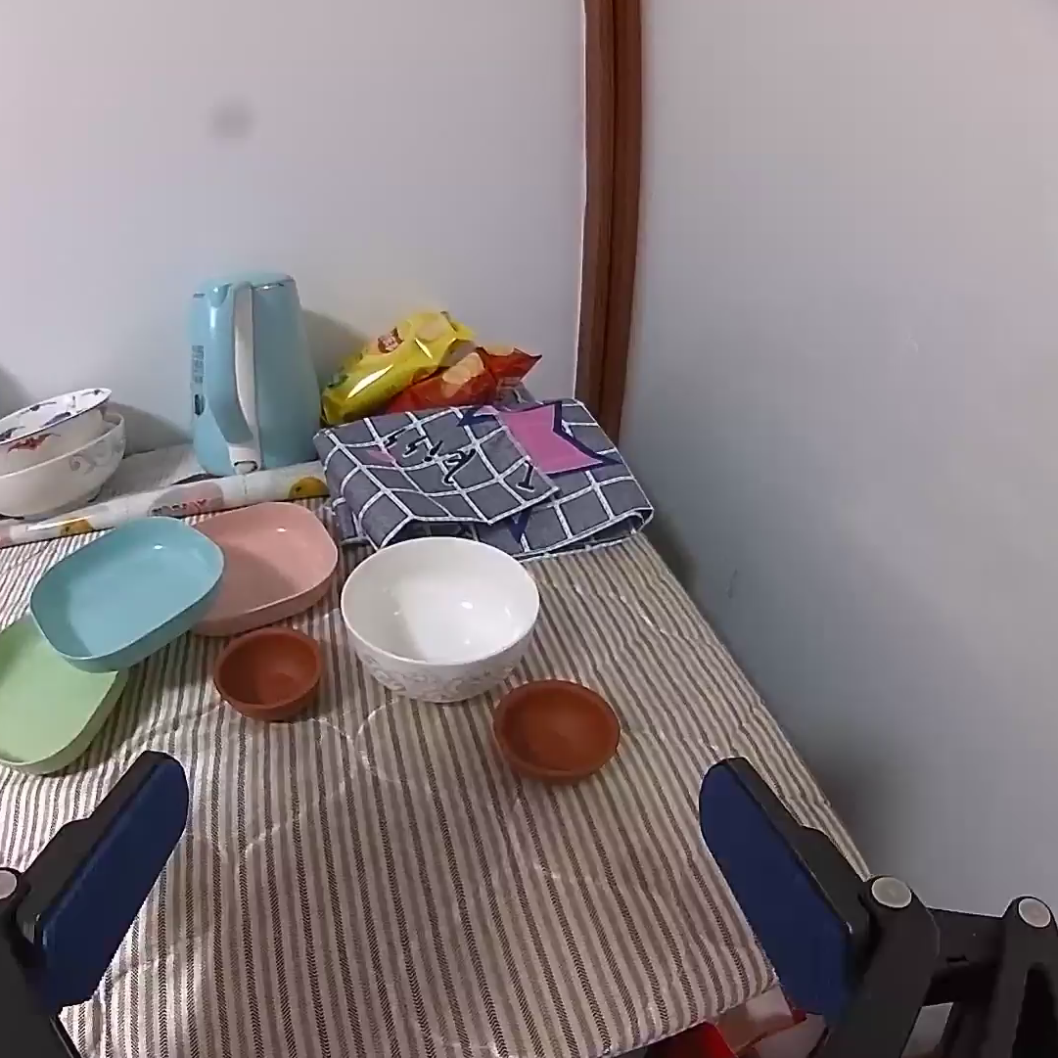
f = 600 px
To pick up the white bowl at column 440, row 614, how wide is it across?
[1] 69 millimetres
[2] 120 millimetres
2
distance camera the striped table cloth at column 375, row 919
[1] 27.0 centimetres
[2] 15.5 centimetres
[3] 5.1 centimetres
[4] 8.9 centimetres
1
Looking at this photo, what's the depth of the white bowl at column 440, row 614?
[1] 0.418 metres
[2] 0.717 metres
1
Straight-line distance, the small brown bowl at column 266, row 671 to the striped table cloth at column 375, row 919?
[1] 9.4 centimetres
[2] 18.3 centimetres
2
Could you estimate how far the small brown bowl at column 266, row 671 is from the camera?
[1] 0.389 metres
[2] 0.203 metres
1
